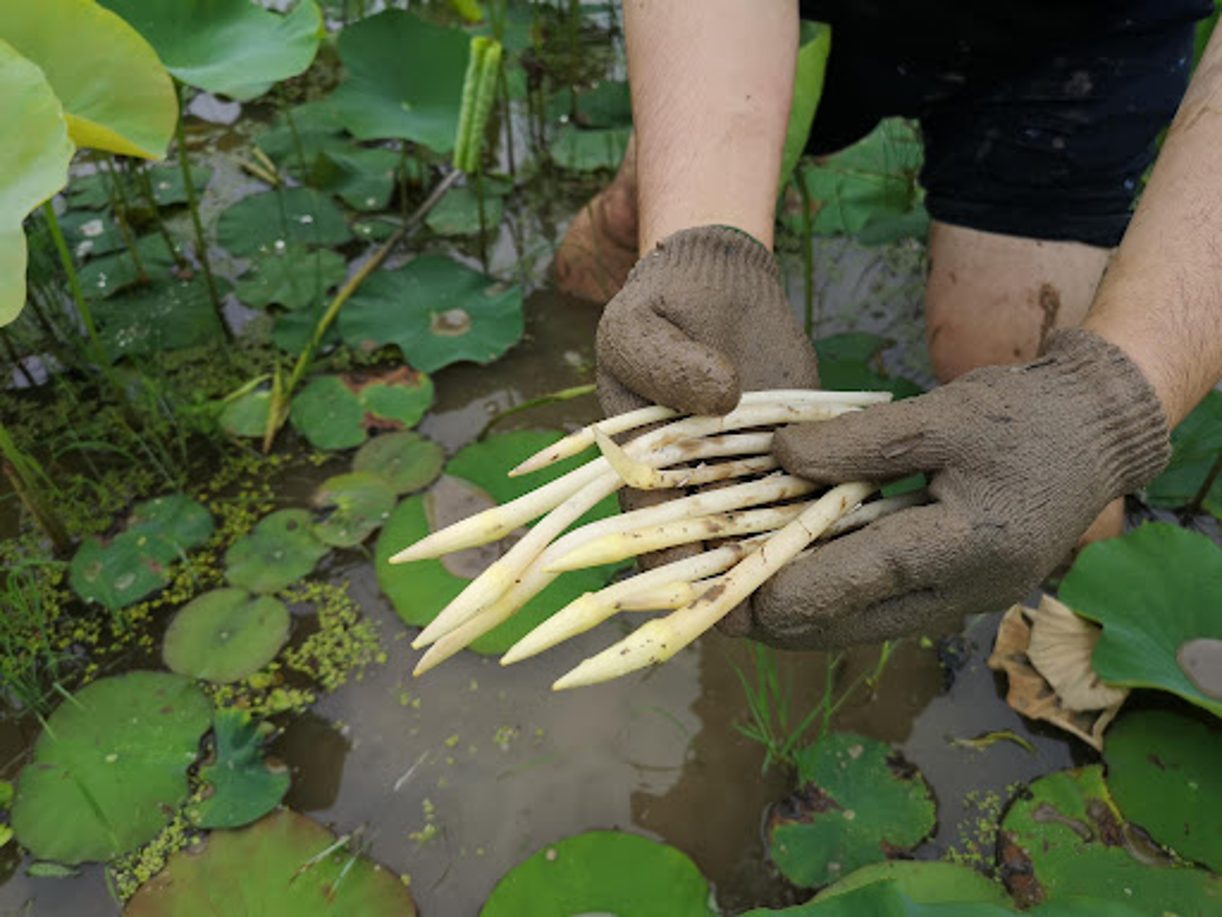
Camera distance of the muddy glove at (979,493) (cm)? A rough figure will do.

49 centimeters.

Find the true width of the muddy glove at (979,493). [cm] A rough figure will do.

10 centimeters.

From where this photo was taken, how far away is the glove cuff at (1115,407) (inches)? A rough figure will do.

20 inches.

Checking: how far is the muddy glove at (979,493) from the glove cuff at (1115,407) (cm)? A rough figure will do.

7 centimeters.

